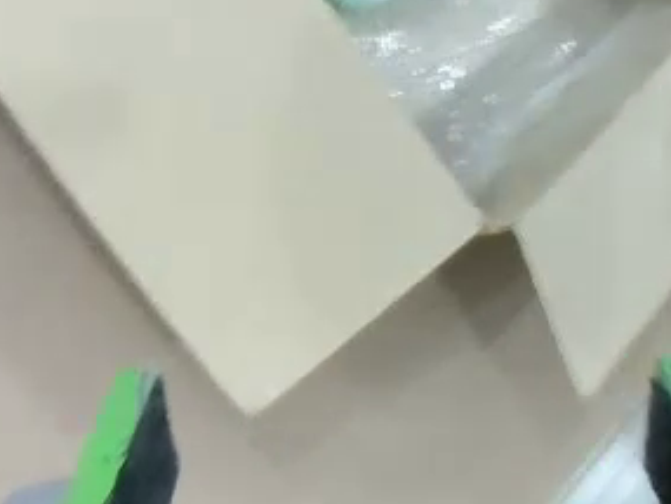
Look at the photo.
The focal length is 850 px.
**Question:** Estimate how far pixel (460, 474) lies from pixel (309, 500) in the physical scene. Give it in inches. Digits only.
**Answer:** 3.7

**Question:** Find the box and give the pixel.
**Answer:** (184, 85)

